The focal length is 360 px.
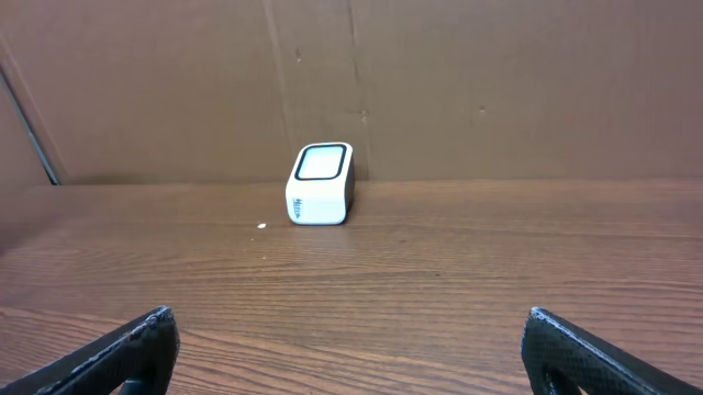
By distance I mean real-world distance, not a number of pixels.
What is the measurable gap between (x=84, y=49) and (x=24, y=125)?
1.050 feet

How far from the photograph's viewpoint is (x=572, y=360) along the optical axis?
0.242 feet

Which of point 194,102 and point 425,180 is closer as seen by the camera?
point 425,180

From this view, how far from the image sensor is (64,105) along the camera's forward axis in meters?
0.806

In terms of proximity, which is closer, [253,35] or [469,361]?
[469,361]

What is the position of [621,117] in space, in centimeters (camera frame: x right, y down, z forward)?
(39.4, -11.3, 50.9)

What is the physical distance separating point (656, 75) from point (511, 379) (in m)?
0.467

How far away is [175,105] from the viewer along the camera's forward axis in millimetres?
718

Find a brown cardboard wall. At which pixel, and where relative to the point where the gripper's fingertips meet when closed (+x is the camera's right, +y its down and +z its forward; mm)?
[441,89], offset (147, -204, 468)

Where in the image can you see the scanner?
(320, 183)

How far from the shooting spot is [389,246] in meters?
0.460

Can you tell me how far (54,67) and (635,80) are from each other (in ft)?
3.530

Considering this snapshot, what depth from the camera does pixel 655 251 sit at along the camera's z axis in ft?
1.262

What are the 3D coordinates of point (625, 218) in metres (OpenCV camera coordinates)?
(0.351, 0.029, 0.447)

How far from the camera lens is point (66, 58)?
2.445 feet

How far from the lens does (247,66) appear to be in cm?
63.7

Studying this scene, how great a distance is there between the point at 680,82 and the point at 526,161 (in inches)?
8.24

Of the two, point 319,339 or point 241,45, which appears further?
point 241,45

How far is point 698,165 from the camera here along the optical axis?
51.0 centimetres
